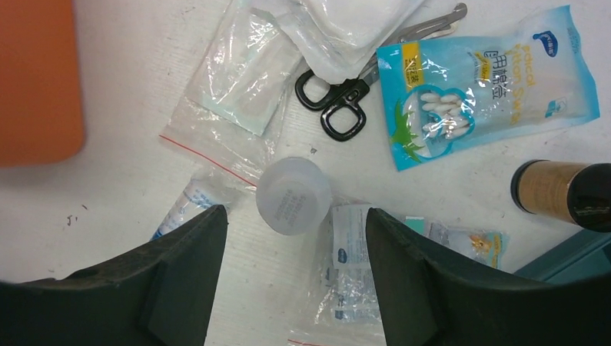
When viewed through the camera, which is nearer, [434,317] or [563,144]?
[434,317]

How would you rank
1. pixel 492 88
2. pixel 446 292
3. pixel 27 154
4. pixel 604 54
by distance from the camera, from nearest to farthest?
pixel 446 292
pixel 27 154
pixel 492 88
pixel 604 54

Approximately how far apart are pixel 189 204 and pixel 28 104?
0.110 m

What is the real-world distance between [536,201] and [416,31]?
157mm

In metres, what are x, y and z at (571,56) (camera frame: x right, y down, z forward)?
(0.203, -0.089, 0.253)

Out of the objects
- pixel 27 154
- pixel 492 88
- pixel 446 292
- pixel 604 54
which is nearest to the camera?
pixel 446 292

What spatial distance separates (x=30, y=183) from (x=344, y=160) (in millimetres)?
248

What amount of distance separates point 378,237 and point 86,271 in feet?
0.302

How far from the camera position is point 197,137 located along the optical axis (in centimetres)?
25.8

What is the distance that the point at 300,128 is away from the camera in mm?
262

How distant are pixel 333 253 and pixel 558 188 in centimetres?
16.1

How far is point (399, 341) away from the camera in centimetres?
10.0

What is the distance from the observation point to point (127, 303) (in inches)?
2.48

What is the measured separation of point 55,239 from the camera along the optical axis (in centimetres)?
26.1

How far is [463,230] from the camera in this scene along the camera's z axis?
26.4 centimetres

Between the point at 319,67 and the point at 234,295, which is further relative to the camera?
the point at 234,295

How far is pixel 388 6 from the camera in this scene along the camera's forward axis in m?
0.236

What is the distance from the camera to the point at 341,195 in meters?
0.268

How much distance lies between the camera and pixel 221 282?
0.883ft

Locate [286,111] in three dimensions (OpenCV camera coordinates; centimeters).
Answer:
(-1.5, -4.8, 26.0)

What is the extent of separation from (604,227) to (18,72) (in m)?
0.359

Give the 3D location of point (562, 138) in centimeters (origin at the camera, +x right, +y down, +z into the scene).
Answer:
(21.1, -2.8, 27.2)
